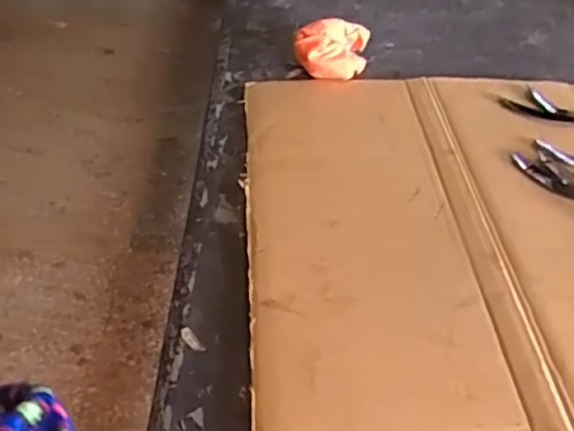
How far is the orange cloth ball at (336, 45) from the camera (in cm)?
62.9
